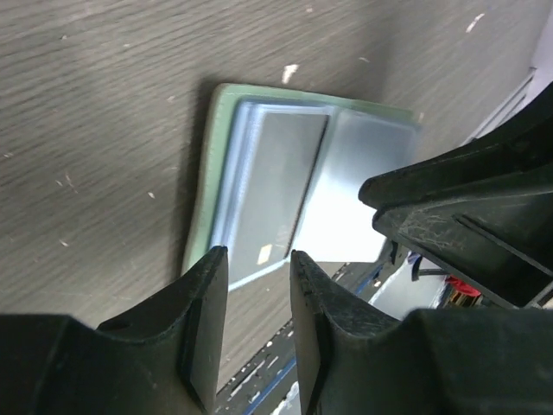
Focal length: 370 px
| the spot at pixel (371, 286) behind the spot at pixel (502, 138) (depth) (millimeters) | 207 |
| closest between the spot at pixel (331, 343) and the spot at pixel (504, 31) | spot at pixel (331, 343) |
| distance camera to the spot at pixel (273, 151) (millimeters) | 163 |
| the spot at pixel (233, 373) z distance from camera (millimeters) | 259 |
| the spot at pixel (531, 79) z distance from camera (millimeters) | 591 |
